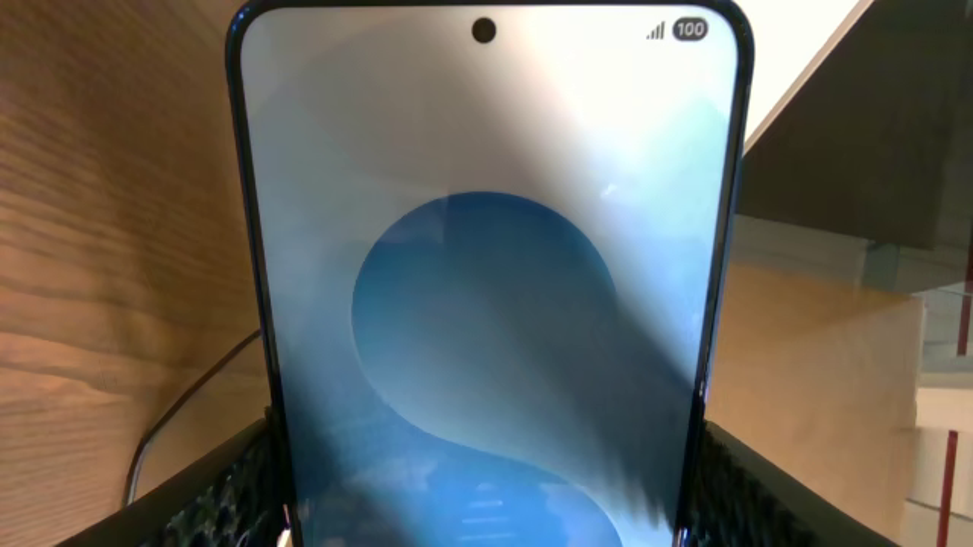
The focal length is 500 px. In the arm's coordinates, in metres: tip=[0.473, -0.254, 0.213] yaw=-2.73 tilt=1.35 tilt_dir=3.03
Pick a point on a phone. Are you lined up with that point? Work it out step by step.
Phone: pixel (488, 145)
Spot straight below the gripper: (485, 448)
Gap right in the picture ≈ 0.031 m
Gap up in the picture ≈ 0.048 m
Picture right, in the arm's axes = (cos(yaw), sin(yaw)) = (cos(-2.73), sin(-2.73)) = (-0.916, -0.400)
Picture up, in the arm's axes = (-sin(yaw), cos(yaw)) = (0.400, -0.916)
Move = gap right * picture right + gap up * picture up = 0.031 * (-0.916, -0.400) + 0.048 * (0.400, -0.916) = (-0.009, -0.056) m
Goal = tip + move = (0.473, -0.254) + (-0.009, -0.056) = (0.464, -0.310) m
Distance to move = sqrt((-0.009)^2 + (-0.056)^2) = 0.057 m
Lined up (within 0.02 m)? 0.057 >= 0.02, so no
